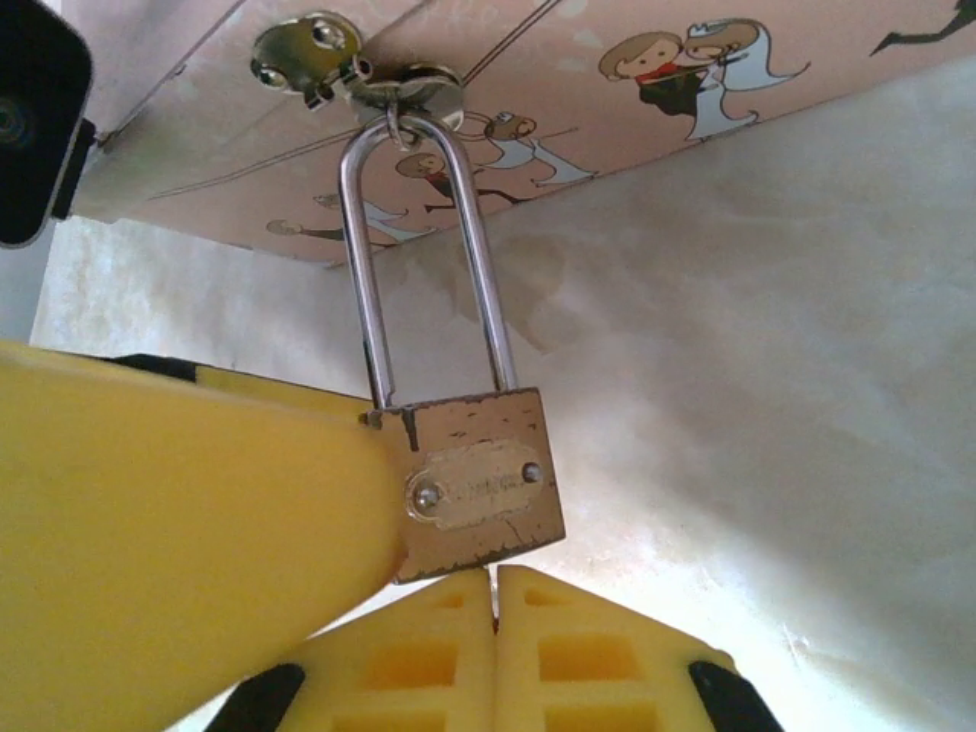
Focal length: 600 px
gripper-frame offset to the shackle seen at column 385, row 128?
left 0.7 inches; up 2.6 inches; forward 1.8 inches
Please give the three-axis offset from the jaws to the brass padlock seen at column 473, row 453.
left 0.1 inches; up 0.9 inches; forward 0.3 inches
